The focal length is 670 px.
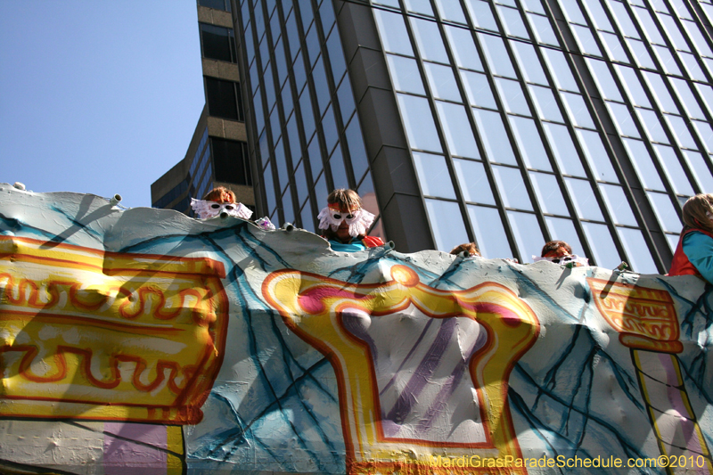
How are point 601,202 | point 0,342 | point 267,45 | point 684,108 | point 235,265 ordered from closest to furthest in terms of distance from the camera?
1. point 0,342
2. point 235,265
3. point 601,202
4. point 684,108
5. point 267,45

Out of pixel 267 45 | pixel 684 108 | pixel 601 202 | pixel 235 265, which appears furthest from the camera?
pixel 267 45

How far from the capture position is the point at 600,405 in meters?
4.32

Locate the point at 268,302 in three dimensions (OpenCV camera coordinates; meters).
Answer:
(-0.51, 0.38, 3.90)

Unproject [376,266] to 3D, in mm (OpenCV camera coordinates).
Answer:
(129, 183, 4293)

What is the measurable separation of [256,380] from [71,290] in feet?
3.57

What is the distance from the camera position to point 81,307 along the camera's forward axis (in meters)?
3.50

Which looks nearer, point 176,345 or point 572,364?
point 176,345

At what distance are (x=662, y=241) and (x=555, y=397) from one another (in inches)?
395

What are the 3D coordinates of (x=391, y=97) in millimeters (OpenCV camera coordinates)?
(655, -2604, 12430)

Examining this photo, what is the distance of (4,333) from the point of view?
3.30 m

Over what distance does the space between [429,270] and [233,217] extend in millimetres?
1331

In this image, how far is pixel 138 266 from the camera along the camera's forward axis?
3.77 metres

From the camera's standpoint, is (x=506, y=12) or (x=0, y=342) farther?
(x=506, y=12)

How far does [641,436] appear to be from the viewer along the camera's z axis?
4.32m

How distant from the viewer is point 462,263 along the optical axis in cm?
458

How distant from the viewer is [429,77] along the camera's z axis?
42.9ft

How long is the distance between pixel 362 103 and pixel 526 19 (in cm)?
525

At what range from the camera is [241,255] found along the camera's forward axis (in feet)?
13.3

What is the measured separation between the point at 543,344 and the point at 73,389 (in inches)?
113

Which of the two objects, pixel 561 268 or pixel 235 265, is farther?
pixel 561 268

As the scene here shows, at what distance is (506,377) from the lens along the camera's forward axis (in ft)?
13.8

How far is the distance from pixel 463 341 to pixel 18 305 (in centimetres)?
253
